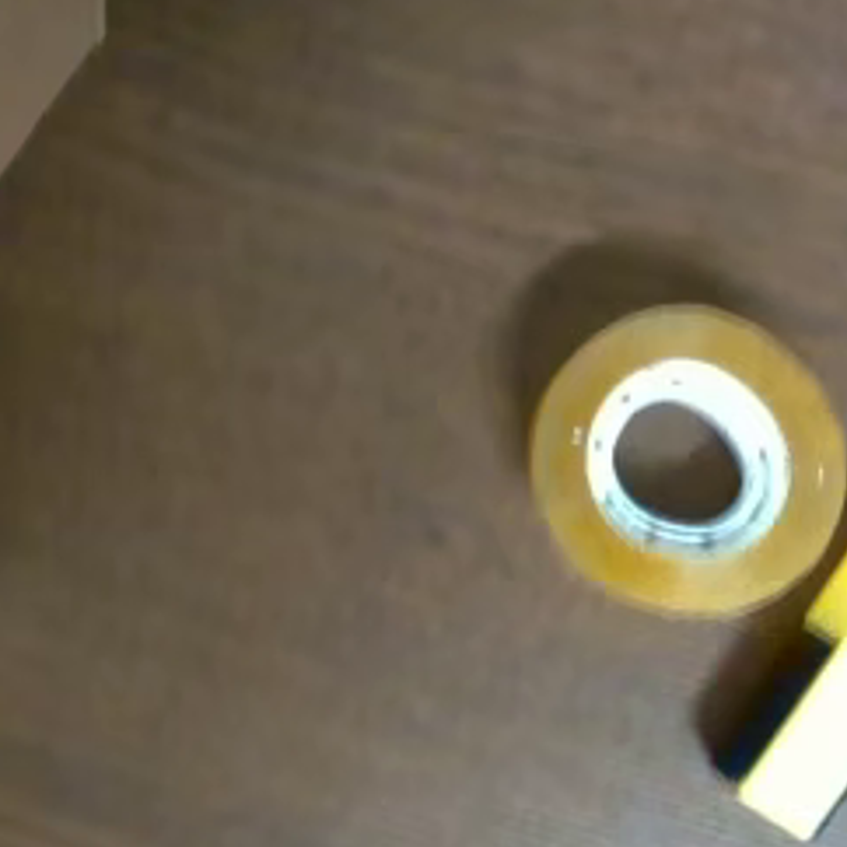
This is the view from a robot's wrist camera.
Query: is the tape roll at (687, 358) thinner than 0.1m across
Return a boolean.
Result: true
